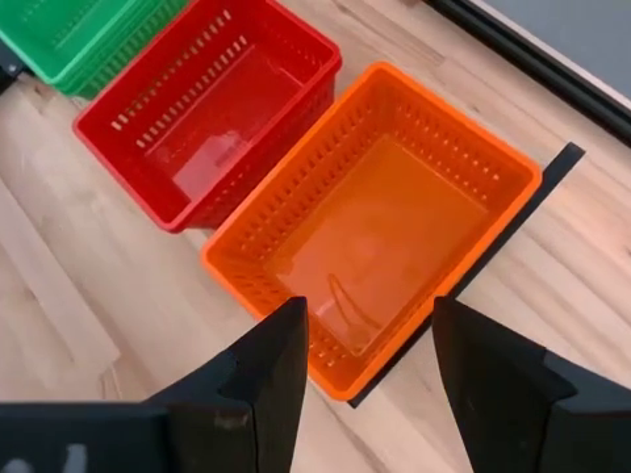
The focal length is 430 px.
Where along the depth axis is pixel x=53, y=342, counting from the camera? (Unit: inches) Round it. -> 20
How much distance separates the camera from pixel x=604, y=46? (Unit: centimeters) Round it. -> 129
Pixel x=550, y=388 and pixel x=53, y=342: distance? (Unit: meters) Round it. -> 0.56
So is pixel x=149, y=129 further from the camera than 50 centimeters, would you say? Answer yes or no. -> No
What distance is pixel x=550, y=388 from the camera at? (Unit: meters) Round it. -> 0.06
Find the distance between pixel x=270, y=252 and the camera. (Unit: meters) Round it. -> 0.29
